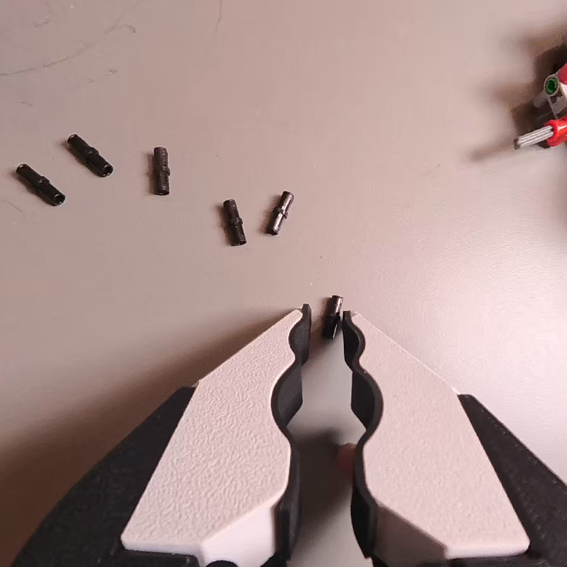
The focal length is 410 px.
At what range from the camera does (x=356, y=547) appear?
13.6 centimetres

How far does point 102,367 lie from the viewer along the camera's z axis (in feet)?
0.496

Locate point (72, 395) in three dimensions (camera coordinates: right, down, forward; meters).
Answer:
(-0.073, 0.041, 0.149)

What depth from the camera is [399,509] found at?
0.061 metres

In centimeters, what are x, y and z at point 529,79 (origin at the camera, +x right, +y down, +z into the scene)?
(10.7, -8.5, 17.9)

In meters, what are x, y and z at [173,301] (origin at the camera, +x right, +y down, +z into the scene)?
(-0.039, 0.008, 0.157)

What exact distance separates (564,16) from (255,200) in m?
0.159

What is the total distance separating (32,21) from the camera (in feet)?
0.587

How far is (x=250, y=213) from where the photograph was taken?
16.4 centimetres

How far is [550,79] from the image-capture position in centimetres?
16.1

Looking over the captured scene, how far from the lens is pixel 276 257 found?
161 millimetres

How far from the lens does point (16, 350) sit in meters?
0.152

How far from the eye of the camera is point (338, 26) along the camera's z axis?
0.597 ft
